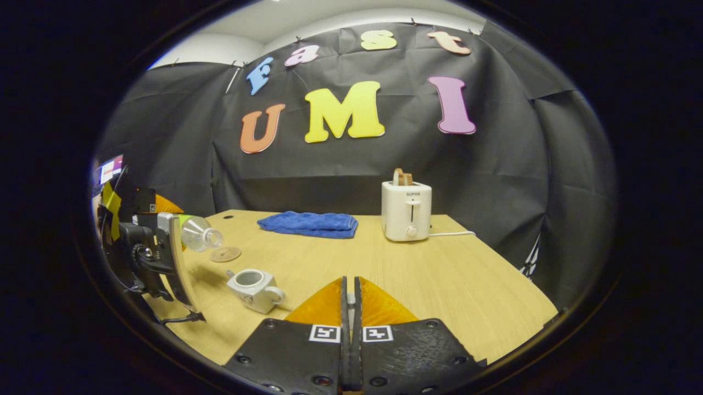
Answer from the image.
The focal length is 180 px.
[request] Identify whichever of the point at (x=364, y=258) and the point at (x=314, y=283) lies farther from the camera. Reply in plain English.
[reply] It's the point at (x=364, y=258).
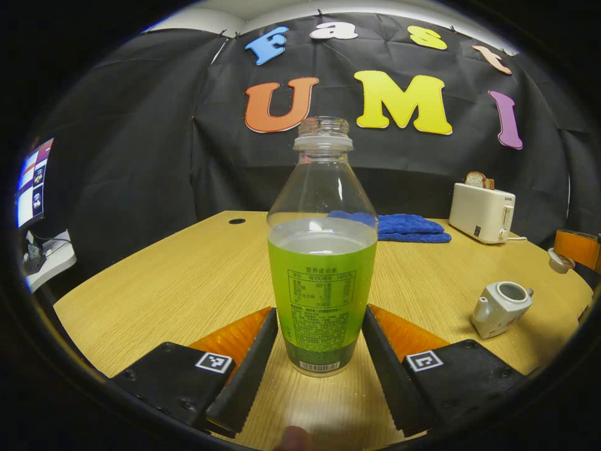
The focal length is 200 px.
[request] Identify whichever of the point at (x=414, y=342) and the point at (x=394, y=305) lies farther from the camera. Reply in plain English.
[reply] It's the point at (x=394, y=305).
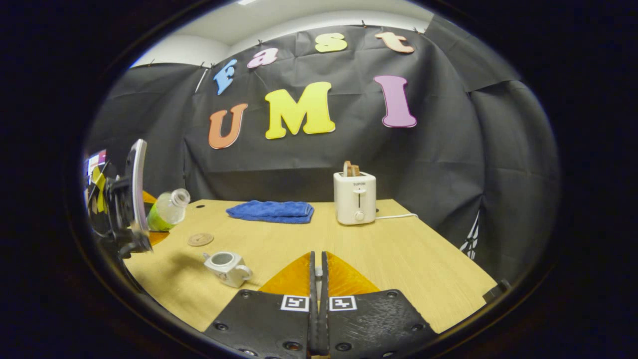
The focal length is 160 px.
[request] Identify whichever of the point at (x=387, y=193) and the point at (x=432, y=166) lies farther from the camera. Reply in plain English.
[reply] It's the point at (x=387, y=193).
